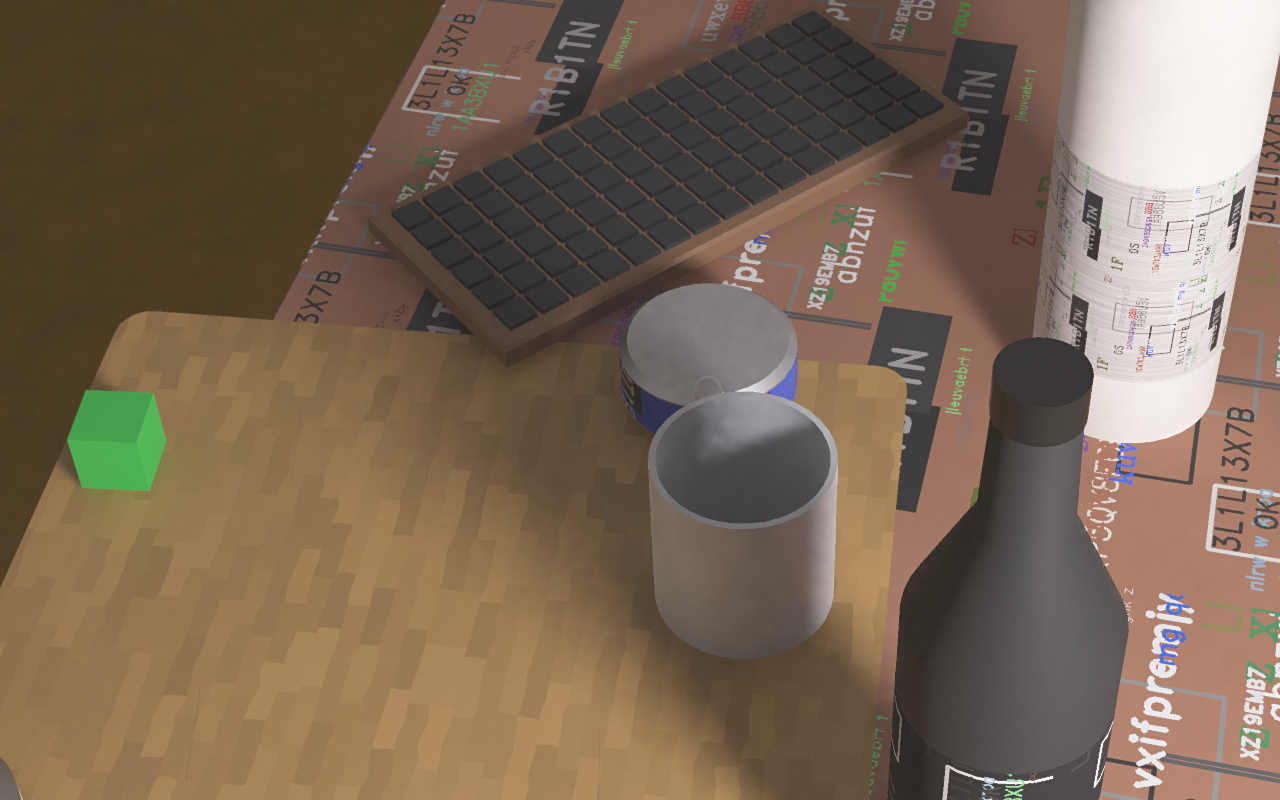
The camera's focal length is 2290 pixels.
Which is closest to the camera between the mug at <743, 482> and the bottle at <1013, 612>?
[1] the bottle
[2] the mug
1

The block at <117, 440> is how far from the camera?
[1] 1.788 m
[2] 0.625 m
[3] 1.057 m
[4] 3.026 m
3

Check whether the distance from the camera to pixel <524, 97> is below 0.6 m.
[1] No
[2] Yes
1

